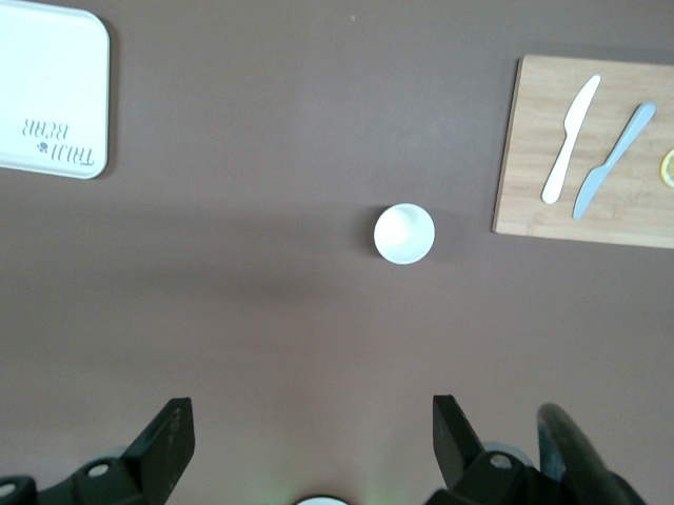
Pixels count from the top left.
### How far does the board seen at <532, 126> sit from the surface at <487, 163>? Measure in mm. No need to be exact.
74 millimeters

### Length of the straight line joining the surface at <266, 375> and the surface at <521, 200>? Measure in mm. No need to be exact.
466 millimeters

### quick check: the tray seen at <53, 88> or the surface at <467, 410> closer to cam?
the tray seen at <53, 88>

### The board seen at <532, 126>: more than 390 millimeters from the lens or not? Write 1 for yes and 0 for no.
1

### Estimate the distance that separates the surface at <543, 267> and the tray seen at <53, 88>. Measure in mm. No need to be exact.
751 millimeters

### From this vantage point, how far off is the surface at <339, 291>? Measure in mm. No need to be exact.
620 millimeters

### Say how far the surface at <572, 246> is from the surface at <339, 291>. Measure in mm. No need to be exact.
350 millimeters

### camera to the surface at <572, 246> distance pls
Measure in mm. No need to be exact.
596 millimeters

